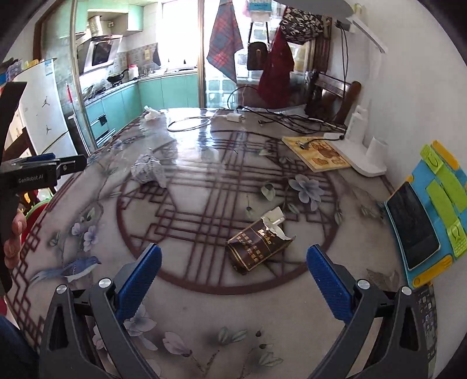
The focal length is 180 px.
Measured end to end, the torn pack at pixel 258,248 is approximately 7.6 centimeters.
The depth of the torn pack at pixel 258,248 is 20.4 centimeters.
